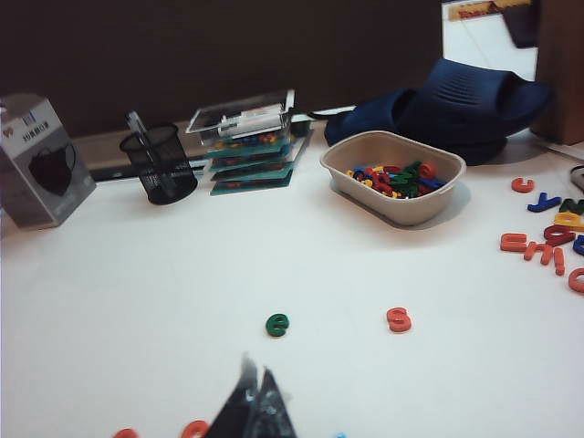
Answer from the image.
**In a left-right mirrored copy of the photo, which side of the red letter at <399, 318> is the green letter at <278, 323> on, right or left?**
Right

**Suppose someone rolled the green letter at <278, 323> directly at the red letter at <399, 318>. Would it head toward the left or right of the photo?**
Right

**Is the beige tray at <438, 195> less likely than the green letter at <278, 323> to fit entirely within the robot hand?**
Yes

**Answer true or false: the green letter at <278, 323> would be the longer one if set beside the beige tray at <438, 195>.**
False

